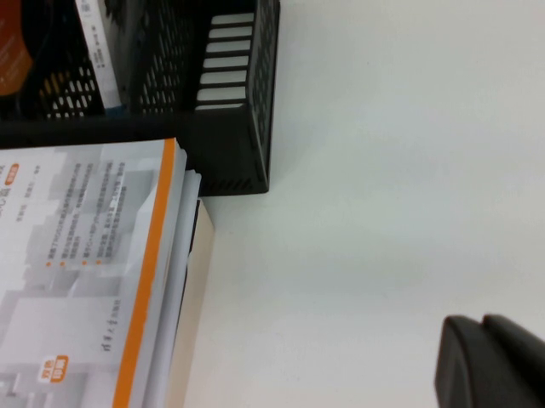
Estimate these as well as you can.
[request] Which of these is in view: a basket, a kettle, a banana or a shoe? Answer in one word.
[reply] Basket
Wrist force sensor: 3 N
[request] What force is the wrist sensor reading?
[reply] The wrist force sensor is reading 3 N.
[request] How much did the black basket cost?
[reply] I can't tell the basket's price from a photo.
[request] which is nearer, the point at (235, 127) or point (450, 340)
[reply] point (450, 340)
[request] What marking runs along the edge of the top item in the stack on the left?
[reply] An orange stripe runs along its edge.
